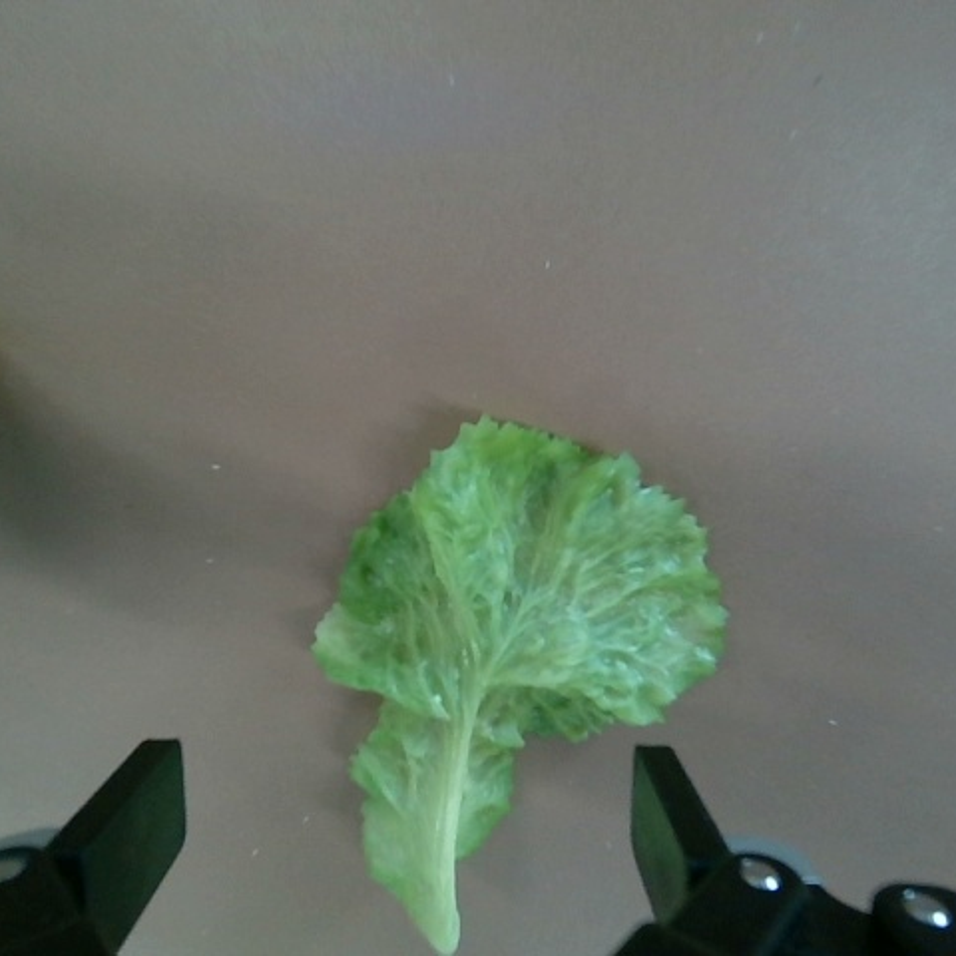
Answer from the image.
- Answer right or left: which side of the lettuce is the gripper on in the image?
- left
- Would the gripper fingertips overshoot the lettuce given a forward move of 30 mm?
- no
